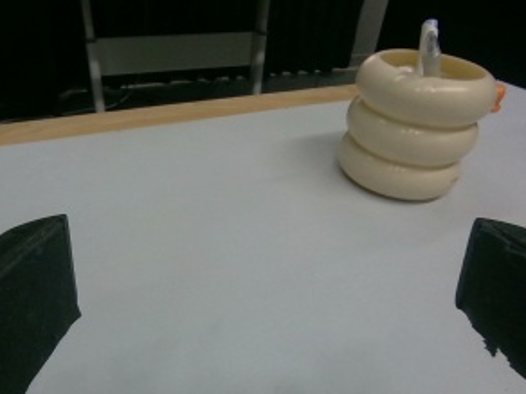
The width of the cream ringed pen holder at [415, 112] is 4 inches.
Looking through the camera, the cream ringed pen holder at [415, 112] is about 11 inches away.
